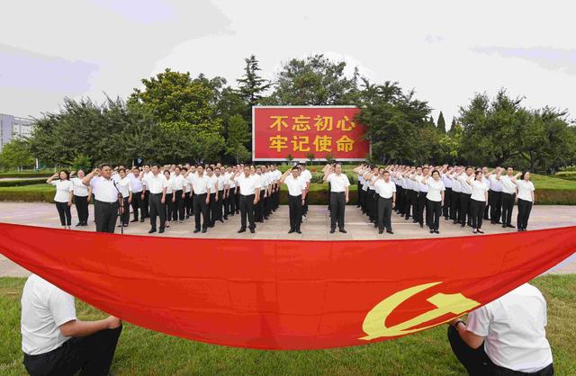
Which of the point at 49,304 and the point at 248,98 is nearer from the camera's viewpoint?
the point at 49,304

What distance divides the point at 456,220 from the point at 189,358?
1095 cm

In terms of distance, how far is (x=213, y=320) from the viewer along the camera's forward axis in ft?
7.02

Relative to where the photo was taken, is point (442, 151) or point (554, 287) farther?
point (442, 151)

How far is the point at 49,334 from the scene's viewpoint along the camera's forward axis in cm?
271

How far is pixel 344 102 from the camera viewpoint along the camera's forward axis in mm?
41438

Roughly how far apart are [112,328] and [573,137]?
102ft

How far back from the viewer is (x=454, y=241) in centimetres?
211

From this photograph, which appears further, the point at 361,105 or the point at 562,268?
the point at 361,105

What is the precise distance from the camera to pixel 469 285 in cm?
208

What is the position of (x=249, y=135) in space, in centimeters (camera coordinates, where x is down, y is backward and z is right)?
(-495, -3619, -360)

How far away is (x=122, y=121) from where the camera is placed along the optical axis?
891 inches

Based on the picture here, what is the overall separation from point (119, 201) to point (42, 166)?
211 feet

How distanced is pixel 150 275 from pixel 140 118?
23660 mm

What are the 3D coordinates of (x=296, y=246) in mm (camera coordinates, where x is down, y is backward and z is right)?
(315, -2057, 46)

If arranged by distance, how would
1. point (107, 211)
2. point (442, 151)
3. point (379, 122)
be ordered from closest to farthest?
point (107, 211)
point (379, 122)
point (442, 151)

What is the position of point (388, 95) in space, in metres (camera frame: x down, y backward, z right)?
(-7.05, -29.39, 7.67)

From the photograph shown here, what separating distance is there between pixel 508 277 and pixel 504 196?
420 inches

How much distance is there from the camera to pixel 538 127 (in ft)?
80.1

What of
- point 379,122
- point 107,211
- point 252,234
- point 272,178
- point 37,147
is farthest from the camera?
point 379,122

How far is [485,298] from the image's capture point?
6.85 feet

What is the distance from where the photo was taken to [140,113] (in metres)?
23.5

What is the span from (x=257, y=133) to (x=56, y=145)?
534 inches
